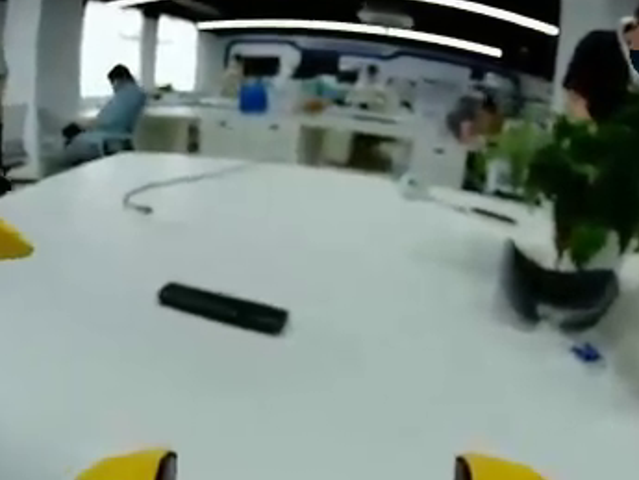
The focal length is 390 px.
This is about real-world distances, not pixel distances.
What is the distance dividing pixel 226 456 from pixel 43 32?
4.416m

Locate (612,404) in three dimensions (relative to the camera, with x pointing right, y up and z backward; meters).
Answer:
(0.315, -0.168, -0.305)

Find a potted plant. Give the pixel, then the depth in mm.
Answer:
(613,189), 388 mm

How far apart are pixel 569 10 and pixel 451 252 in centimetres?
346.7

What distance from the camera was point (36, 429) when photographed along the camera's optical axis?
0.729 ft

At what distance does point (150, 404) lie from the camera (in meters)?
0.277

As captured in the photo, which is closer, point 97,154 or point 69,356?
point 69,356

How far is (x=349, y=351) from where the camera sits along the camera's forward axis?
0.377 m

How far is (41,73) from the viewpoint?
297.9cm

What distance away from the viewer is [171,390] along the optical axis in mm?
297

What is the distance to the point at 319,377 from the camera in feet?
1.104

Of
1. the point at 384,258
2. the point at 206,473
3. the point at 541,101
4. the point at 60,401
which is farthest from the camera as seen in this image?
the point at 541,101

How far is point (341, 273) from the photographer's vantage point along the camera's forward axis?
1.748 ft

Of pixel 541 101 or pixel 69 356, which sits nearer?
pixel 69 356

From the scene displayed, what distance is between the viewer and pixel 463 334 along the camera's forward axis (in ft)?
1.376

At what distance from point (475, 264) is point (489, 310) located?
14.9 centimetres

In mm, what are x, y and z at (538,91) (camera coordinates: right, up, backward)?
(3264, 2274, -4931)

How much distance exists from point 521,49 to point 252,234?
19.637 feet
